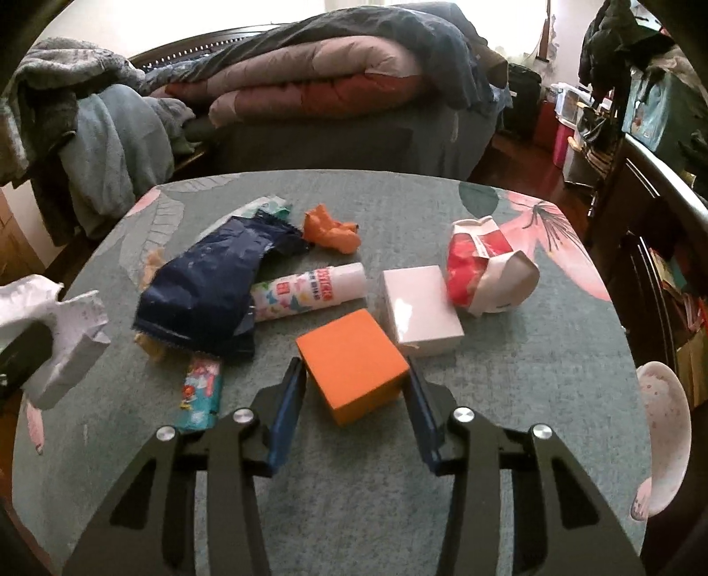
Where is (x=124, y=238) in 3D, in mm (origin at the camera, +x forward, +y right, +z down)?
(236, -280, -67)

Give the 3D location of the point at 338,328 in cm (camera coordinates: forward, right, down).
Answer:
(11.5, -0.7, 1.4)

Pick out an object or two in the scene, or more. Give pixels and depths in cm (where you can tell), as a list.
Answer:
- scrunched orange scrap (332,228): 18.2 cm
- speckled white bowl (664,434)
- bed (336,79): 36.9 cm
- pale green packet (266,208): 21.7 cm
- small teal sachet (202,394): 12.0 cm
- dark blue wrapper (208,292): 12.4 cm

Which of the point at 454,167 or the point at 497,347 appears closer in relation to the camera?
the point at 497,347

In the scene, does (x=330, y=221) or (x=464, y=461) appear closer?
(x=464, y=461)

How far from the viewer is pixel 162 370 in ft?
0.449

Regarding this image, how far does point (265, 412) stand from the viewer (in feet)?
0.266

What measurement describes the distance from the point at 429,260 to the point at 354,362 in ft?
0.374

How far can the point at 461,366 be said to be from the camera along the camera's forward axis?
0.138 meters

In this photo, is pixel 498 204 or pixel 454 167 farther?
pixel 454 167

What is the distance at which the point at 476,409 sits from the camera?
0.401 ft

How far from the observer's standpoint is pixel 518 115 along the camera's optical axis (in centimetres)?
171.4

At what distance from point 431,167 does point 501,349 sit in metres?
0.453

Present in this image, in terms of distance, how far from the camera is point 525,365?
0.135m

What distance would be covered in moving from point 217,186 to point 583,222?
1.727 metres

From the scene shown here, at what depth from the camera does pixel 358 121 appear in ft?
1.353

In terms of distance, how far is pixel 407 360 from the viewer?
11.1 cm

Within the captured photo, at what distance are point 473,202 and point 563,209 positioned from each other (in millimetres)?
1506
